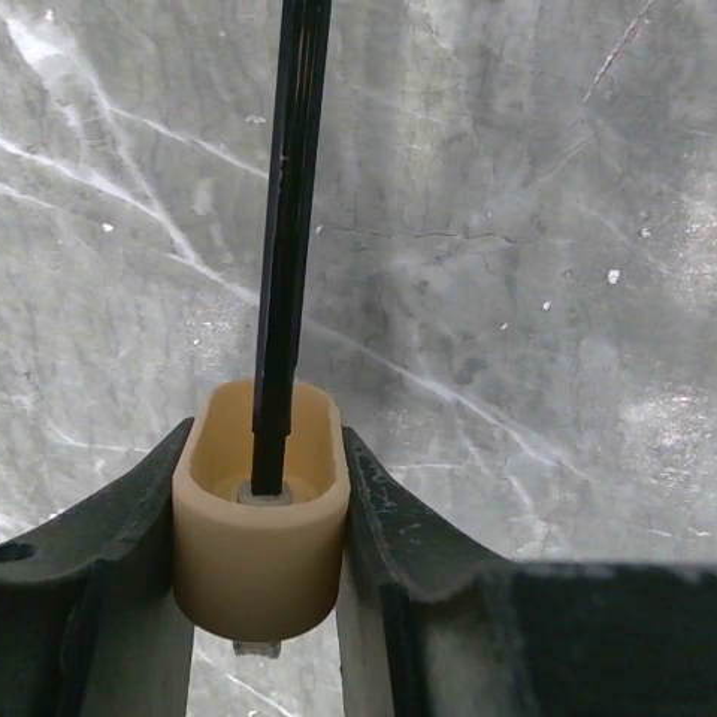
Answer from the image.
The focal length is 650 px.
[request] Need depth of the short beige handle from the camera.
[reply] I'd say 0.098 meters.
